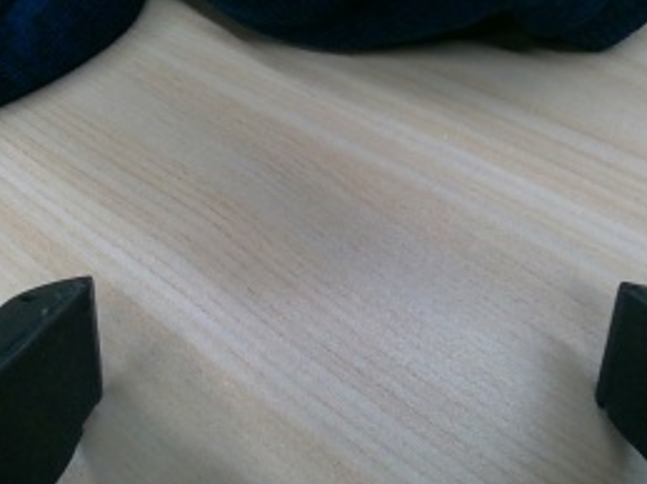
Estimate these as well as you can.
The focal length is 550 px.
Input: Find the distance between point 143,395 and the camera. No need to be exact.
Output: ~10cm.
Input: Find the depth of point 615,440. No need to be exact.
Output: ~10cm.
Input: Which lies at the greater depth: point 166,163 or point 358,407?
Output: Point 166,163.
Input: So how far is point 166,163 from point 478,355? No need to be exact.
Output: ~8cm.
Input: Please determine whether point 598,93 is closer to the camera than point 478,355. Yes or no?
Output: No.
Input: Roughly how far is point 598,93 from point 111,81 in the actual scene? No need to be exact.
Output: ~12cm.
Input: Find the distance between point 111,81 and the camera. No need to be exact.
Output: ~13cm.
